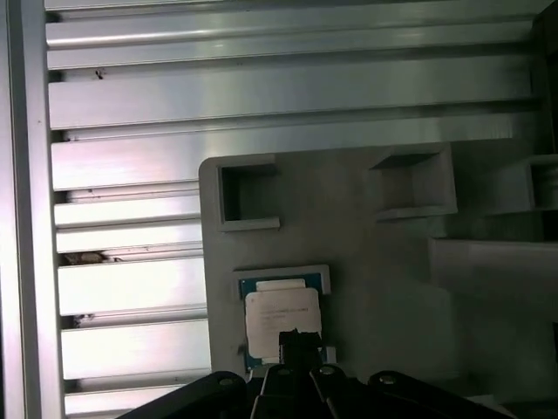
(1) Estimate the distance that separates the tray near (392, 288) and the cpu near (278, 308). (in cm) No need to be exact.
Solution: About 7 cm.
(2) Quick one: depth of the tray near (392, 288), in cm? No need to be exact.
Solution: That's 22 cm.
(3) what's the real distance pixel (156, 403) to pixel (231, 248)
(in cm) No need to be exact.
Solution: Around 12 cm, point to point.
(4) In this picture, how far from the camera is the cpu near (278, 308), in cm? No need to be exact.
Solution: It's about 20 cm away.
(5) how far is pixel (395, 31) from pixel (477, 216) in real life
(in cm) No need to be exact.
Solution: About 13 cm.
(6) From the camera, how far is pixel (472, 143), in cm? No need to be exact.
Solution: It's roughly 22 cm from the lens.
